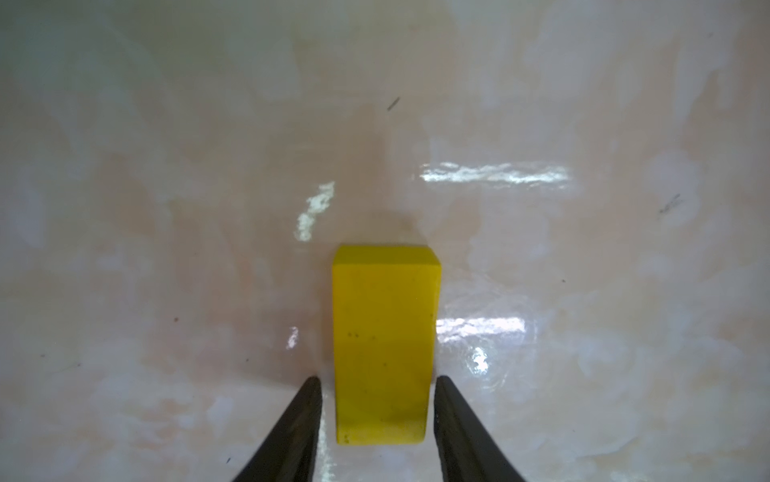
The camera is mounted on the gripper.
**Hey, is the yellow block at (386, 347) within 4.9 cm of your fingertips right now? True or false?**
true

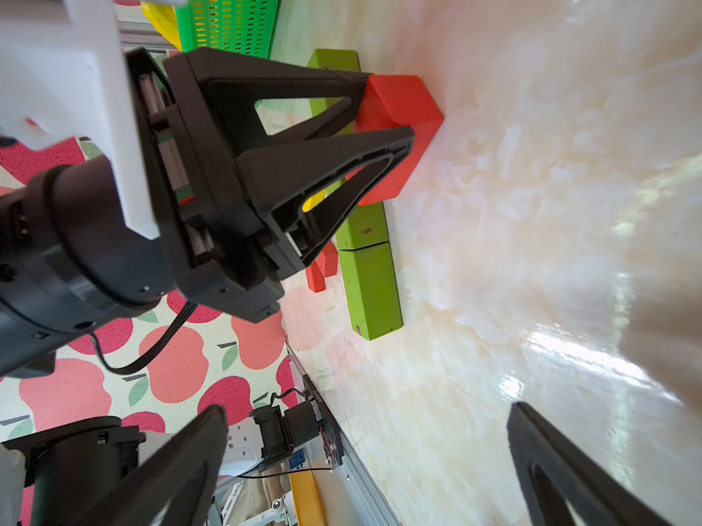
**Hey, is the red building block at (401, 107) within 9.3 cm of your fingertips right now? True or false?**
false

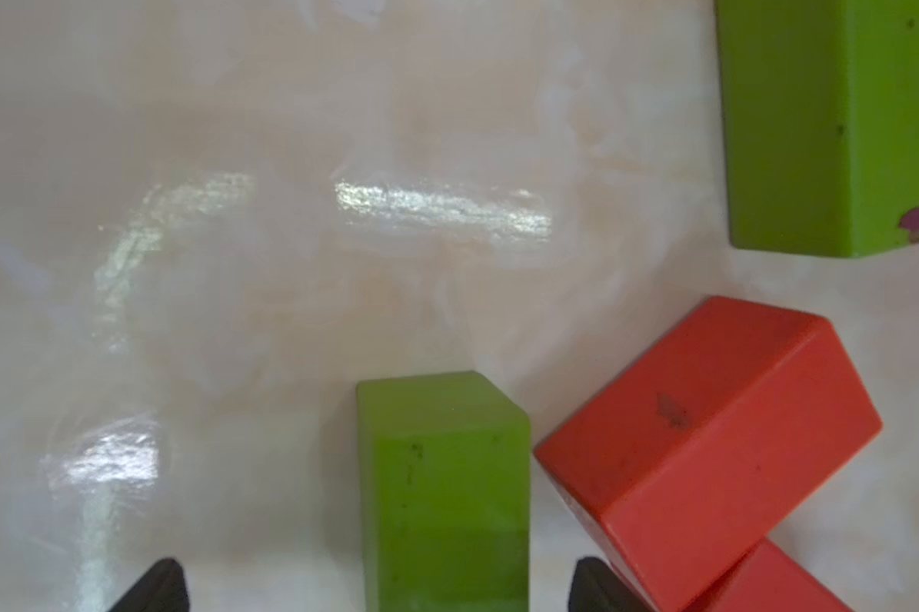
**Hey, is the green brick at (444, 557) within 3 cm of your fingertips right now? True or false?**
true

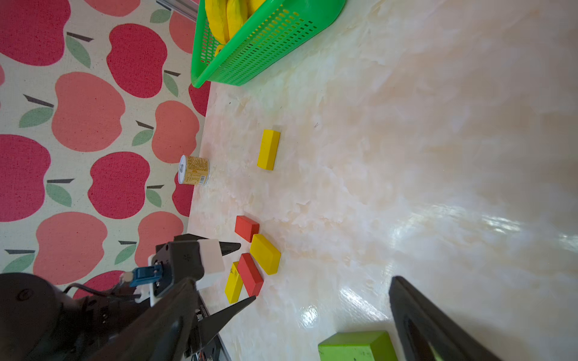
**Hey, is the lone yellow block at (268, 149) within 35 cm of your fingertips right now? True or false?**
true

